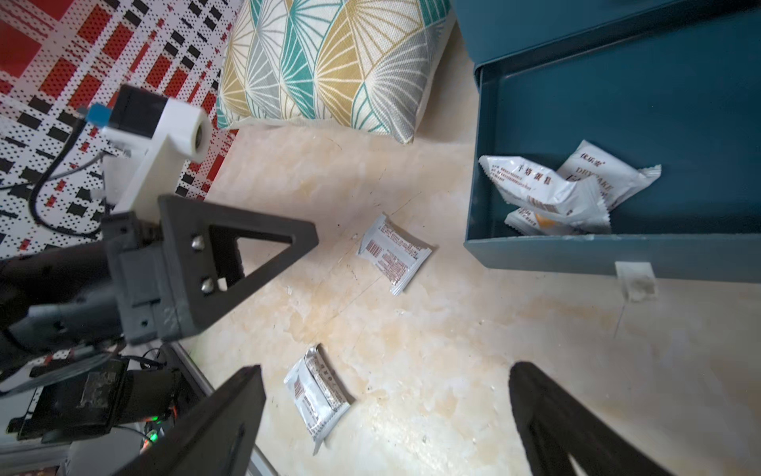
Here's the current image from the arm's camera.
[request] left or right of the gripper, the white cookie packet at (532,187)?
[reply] right
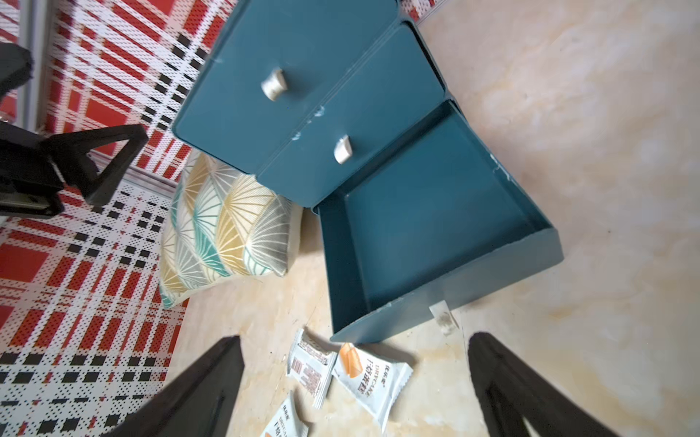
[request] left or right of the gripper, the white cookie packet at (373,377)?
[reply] right
